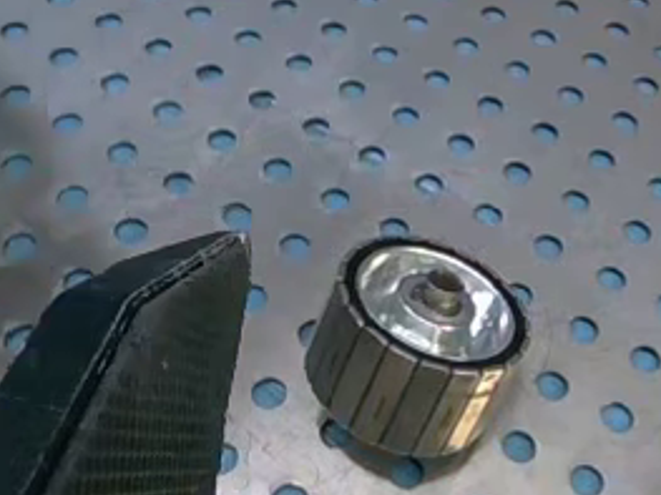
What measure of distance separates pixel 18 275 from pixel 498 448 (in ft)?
0.320

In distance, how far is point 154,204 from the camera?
0.213 m

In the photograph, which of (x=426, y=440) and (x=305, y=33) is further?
(x=305, y=33)

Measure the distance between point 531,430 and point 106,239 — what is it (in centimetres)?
9.2

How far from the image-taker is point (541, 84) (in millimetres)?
240

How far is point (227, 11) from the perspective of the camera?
0.247 meters

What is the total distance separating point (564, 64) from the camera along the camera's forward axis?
0.245 metres

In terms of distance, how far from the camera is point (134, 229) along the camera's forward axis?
0.211 m

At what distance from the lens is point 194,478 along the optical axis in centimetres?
9.0

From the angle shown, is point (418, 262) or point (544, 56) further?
point (544, 56)

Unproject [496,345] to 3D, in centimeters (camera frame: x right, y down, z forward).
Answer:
(2.8, 1.6, 16.5)

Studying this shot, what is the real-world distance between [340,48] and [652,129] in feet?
0.259

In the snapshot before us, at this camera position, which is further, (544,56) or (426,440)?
(544,56)

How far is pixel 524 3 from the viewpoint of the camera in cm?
25.7

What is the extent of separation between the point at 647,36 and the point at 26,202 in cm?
15.8

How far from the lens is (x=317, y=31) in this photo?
24.6 centimetres

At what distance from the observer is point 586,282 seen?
20.8 cm

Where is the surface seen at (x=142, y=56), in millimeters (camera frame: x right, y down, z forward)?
(-44, -45, 237)

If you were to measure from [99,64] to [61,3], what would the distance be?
2.4cm

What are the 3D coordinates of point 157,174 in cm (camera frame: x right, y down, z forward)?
(-3.6, -1.6, 21.8)

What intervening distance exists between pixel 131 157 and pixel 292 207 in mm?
37
